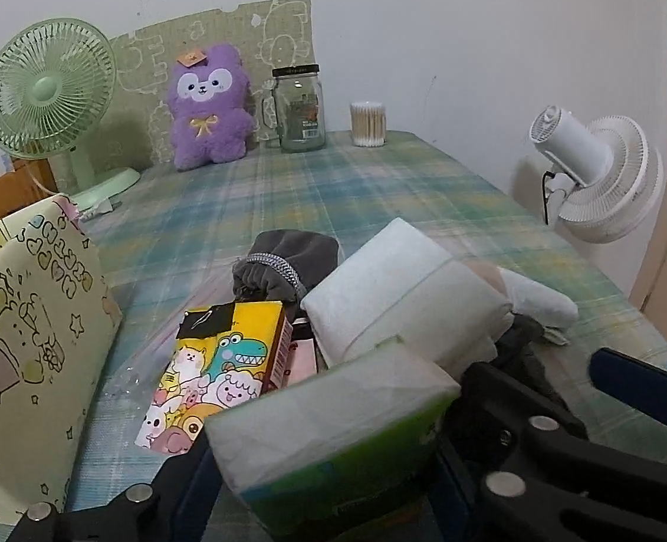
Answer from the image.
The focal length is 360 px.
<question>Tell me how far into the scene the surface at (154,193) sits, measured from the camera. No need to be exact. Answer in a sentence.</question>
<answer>In camera coordinates, the surface at (154,193) has a depth of 46 cm.</answer>
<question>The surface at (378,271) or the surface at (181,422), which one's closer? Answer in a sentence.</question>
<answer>Depth-wise, of the surface at (181,422) and the surface at (378,271), the nearer is the surface at (181,422).</answer>
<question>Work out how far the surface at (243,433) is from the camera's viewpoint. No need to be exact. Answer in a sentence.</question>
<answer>The z-distance from the camera to the surface at (243,433) is 7 cm.</answer>
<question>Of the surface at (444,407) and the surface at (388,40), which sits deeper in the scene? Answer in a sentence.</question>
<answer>Between the surface at (444,407) and the surface at (388,40), the more distant from the lens is the surface at (388,40).</answer>
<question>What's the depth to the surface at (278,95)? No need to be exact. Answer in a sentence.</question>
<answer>Looking through the camera, the surface at (278,95) is about 51 cm away.</answer>
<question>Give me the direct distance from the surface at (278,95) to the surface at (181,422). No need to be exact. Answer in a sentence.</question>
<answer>The Euclidean distance from the surface at (278,95) to the surface at (181,422) measures 51 cm.</answer>
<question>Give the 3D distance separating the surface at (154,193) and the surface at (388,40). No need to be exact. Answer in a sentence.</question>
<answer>The direct distance between the surface at (154,193) and the surface at (388,40) works out to 49 cm.</answer>
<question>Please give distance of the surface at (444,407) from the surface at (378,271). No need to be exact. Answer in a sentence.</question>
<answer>The distance from the surface at (444,407) to the surface at (378,271) is 9 cm.</answer>
